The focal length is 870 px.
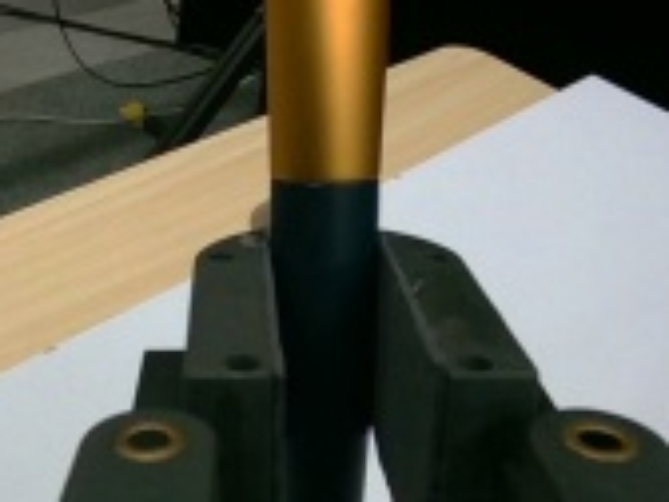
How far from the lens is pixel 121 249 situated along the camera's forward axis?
1.314ft

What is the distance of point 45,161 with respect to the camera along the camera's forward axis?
1553mm

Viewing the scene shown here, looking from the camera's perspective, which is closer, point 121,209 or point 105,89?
point 121,209

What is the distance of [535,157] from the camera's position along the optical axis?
1.556ft

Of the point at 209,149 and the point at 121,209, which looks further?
the point at 209,149

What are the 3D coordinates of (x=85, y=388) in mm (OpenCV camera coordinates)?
(-90, 49, 305)

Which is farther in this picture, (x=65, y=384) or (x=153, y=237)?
(x=153, y=237)

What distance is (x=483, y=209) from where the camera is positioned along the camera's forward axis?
43.3 cm

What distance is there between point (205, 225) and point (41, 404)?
0.151 m

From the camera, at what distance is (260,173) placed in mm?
465

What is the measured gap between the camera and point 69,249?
394 mm

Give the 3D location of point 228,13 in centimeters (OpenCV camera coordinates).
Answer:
(-18.4, -40.6, 147.0)

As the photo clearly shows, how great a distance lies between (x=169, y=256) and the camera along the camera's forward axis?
0.403 meters

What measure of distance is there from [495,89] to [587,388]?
0.268 m

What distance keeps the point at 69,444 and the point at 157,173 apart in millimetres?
198

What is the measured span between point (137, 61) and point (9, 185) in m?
0.492

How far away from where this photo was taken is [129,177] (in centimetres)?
44.7
